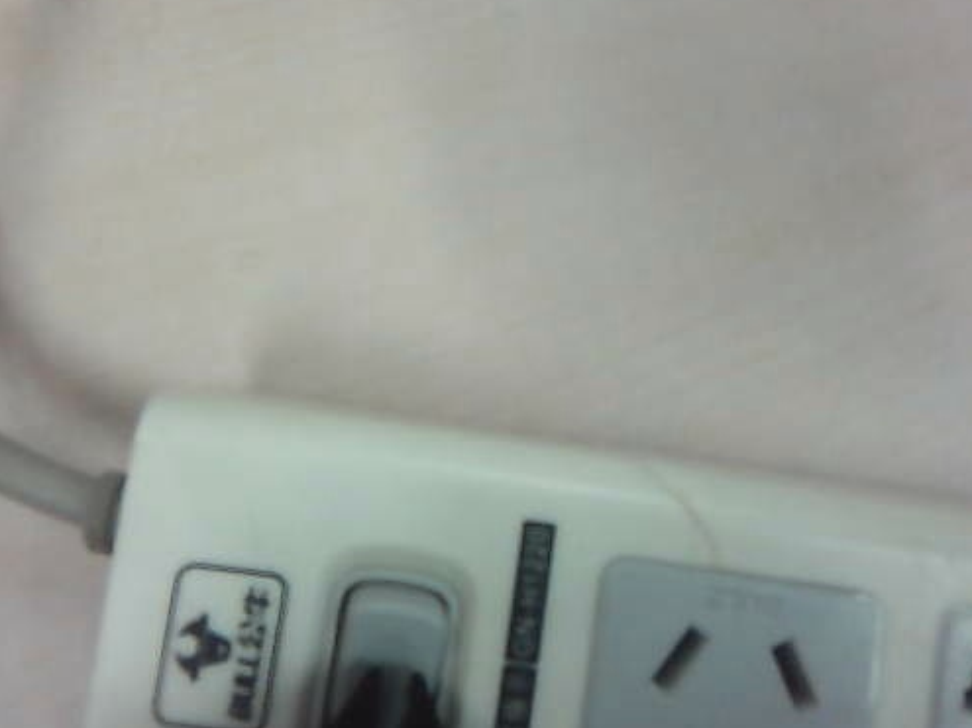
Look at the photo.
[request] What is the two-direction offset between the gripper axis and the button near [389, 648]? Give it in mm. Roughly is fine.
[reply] 0 mm left, then 6 mm up
